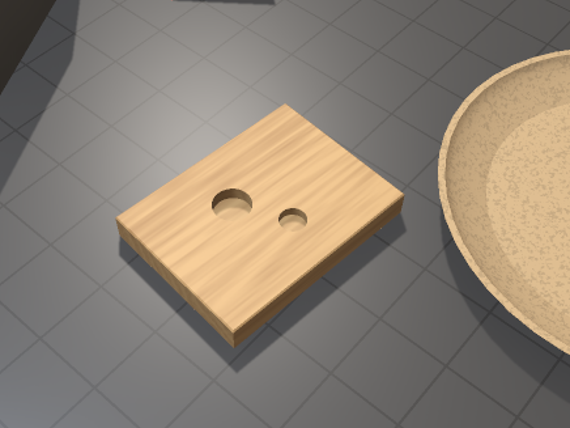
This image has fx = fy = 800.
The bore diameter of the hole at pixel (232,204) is 1.3 centimetres.
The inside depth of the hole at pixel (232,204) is 0.5 centimetres.
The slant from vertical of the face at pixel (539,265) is 90°.
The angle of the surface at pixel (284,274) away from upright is 90°.
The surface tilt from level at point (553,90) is 26°.
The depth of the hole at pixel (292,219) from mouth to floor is 0.4 centimetres.
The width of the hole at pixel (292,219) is 0.9 centimetres.
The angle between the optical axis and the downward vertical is 37°.
